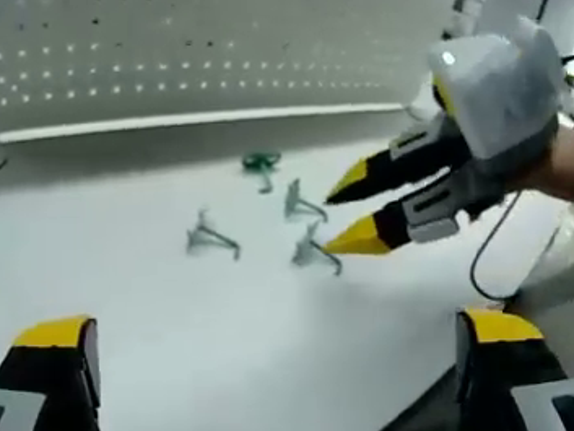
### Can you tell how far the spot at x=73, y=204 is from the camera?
26.3cm

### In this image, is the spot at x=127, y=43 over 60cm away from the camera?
nope

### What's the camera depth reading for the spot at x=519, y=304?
31.0cm

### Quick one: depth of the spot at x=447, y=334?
26.7cm

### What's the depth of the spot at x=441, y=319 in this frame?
27.8cm

